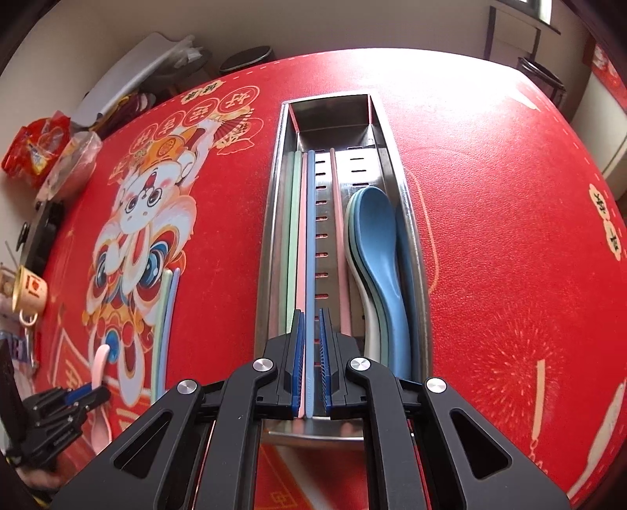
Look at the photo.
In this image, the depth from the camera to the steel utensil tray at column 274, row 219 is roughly 15.8 centimeters.
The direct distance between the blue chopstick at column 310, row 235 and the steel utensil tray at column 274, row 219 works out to 4.0 centimeters.
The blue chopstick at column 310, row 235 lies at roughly 18.9 centimeters from the camera.
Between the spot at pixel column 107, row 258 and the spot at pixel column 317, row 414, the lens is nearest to the spot at pixel column 317, row 414.
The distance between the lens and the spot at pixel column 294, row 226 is 18.8 centimeters.
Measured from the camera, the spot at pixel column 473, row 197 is 17.4 centimeters away.
